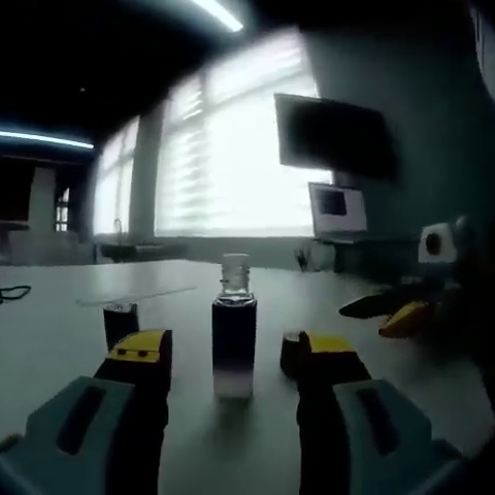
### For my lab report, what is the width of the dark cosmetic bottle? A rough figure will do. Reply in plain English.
Around 3 centimeters, I'd say.

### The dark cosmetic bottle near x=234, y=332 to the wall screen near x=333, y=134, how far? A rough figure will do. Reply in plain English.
Roughly 99 centimeters in a straight line.

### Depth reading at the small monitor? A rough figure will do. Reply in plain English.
Maybe 89 centimeters.

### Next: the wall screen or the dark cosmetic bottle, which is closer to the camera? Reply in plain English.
The dark cosmetic bottle.

